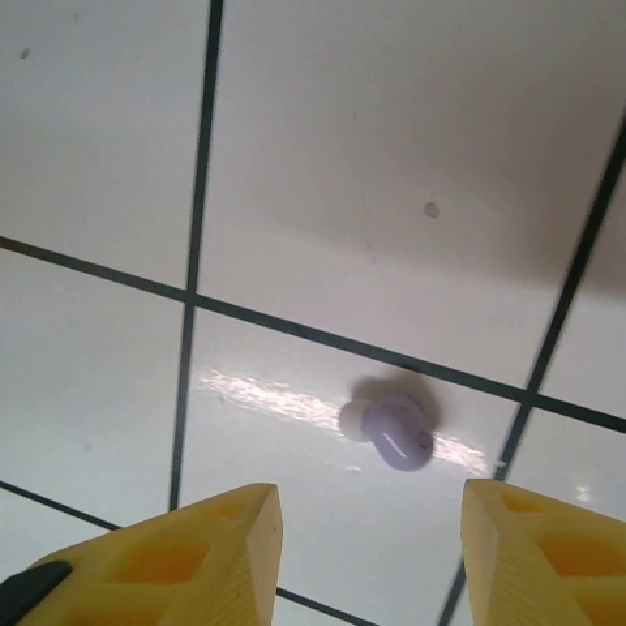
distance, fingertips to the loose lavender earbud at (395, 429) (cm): 4
